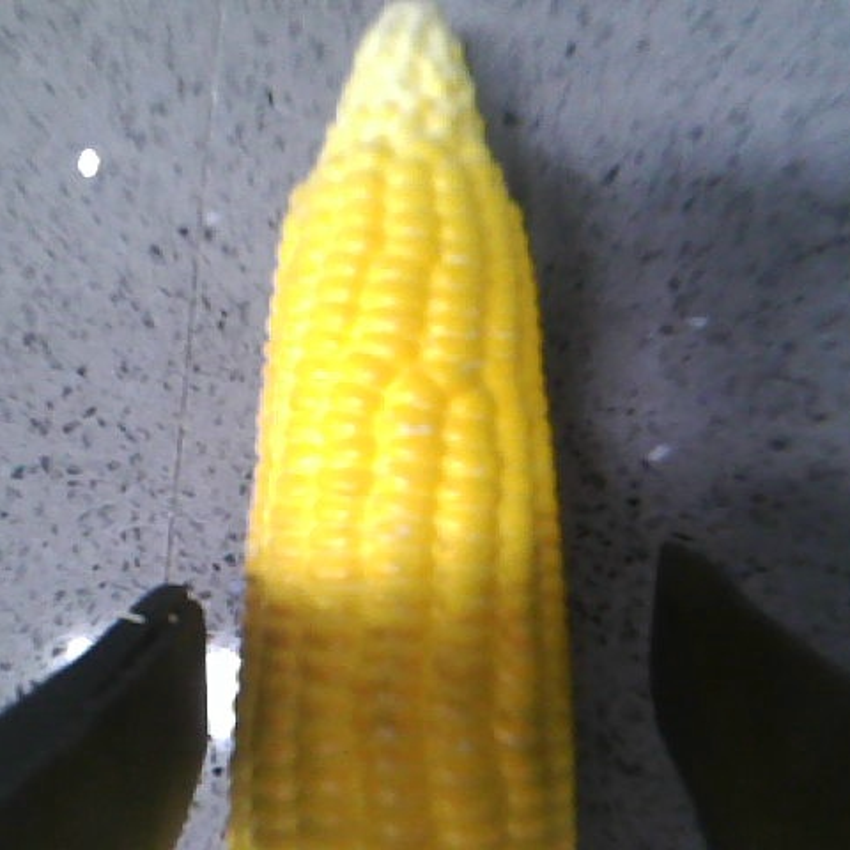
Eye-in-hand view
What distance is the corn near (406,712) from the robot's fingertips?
1.1 cm
